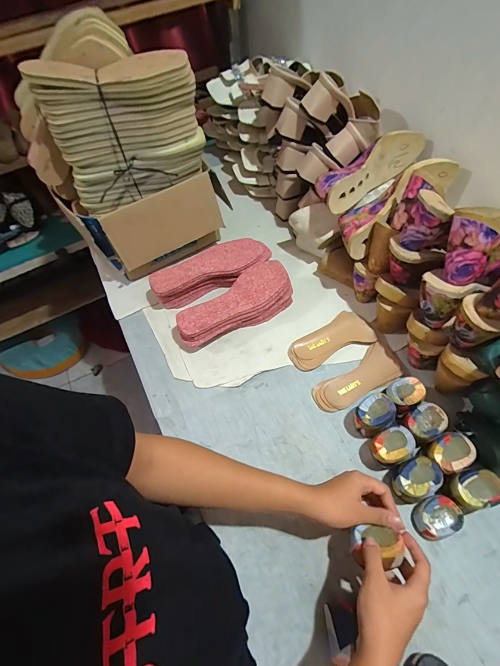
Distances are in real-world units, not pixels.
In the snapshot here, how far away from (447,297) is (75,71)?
0.603 metres

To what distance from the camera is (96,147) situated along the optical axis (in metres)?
0.540

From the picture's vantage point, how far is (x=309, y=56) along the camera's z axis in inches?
32.37

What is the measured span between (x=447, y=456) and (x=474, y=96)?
22.58 inches

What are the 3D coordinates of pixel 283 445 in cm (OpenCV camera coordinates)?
(5.5, 18.9, 55.3)

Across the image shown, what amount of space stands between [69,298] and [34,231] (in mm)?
438

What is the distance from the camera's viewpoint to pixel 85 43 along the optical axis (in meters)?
0.454

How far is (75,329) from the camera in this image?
1.598m

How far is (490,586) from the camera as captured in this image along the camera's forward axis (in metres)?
0.448

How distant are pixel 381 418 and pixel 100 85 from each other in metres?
0.635

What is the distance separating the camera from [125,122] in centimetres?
52.1

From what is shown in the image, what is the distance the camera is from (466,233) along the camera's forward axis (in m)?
0.423

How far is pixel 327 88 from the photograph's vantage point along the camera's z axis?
568mm

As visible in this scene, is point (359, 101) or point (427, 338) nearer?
point (427, 338)

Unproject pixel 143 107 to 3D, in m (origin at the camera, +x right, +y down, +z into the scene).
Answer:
(-0.166, -0.352, 0.518)

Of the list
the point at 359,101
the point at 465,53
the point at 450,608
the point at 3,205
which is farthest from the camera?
the point at 3,205

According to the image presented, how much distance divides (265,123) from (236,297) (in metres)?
0.412

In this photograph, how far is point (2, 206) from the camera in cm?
98.8

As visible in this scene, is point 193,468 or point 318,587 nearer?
point 193,468

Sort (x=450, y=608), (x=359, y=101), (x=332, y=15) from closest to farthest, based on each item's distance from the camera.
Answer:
(x=450, y=608), (x=359, y=101), (x=332, y=15)

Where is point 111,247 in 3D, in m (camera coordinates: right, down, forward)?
(-0.276, -0.170, 0.658)

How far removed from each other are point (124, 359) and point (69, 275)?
0.449 m
